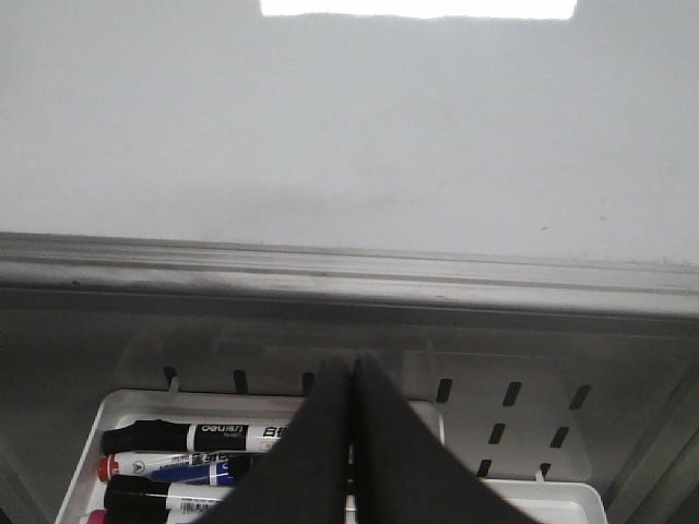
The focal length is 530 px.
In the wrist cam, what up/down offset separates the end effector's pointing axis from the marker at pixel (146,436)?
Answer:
down by 13.5 cm
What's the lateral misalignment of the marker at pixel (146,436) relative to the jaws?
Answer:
left by 11.6 cm
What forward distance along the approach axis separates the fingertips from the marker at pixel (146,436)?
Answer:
15.2 cm
